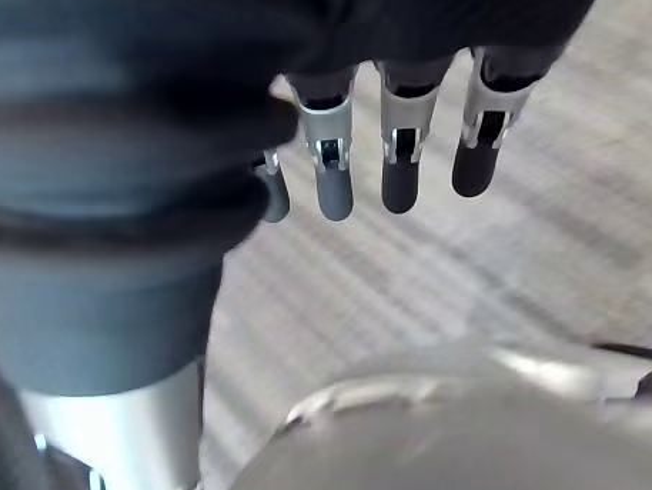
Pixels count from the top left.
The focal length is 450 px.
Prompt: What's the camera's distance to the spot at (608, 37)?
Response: around 61.0 cm

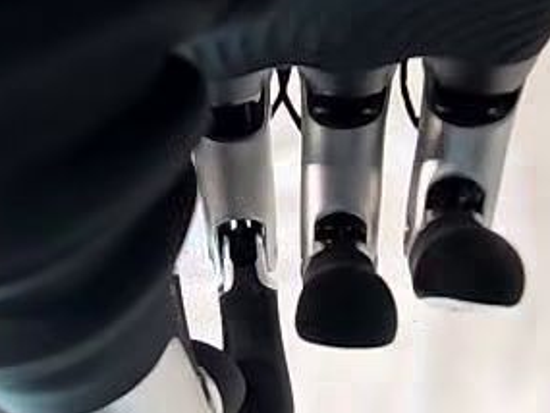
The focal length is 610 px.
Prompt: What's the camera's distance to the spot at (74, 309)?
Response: around 6.4 cm

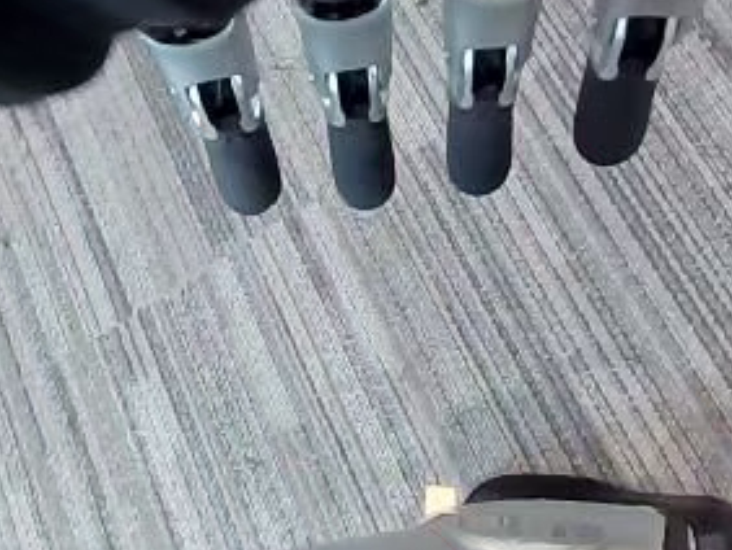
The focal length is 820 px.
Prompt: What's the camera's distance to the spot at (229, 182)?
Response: around 17.2 cm

